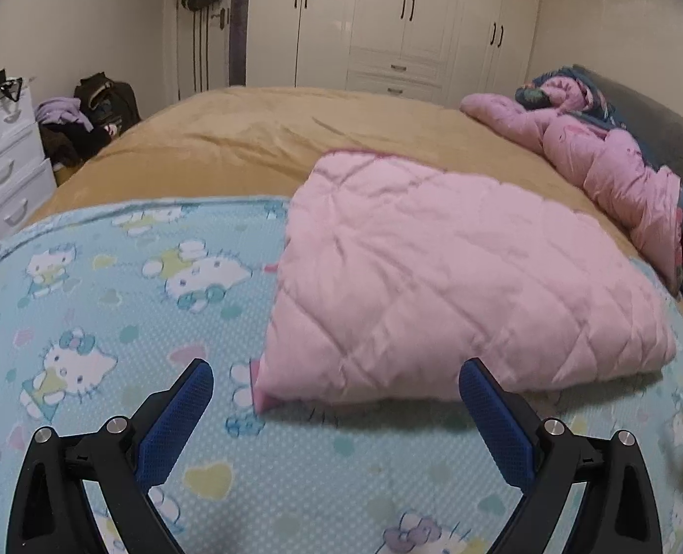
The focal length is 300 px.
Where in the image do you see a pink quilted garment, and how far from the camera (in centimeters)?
(438, 281), 20.8 centimeters

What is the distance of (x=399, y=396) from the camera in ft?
0.673

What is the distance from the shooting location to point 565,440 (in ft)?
0.180

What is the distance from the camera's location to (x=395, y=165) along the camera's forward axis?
34.8 cm

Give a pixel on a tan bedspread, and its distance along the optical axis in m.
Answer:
(246, 129), 0.685 m

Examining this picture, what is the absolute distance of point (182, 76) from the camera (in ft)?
7.087

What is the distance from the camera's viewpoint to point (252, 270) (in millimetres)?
324

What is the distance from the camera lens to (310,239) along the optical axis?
24.1 cm

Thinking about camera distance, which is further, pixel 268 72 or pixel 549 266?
pixel 268 72

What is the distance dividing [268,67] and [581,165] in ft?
7.050

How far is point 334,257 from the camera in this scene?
0.737ft

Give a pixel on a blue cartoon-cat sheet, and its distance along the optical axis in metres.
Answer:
(104, 340), 0.226 metres

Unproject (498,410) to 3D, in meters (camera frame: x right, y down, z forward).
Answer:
(0.047, 0.040, 0.076)

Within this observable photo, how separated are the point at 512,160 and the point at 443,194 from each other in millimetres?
787

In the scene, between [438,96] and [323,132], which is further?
[438,96]

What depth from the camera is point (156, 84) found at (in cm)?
204.5

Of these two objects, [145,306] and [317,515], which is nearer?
[317,515]

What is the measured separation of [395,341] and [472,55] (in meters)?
2.686

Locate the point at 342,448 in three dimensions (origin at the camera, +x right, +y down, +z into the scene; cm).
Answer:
(0.2, 12.8, 20.2)

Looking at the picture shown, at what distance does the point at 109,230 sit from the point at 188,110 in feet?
2.457
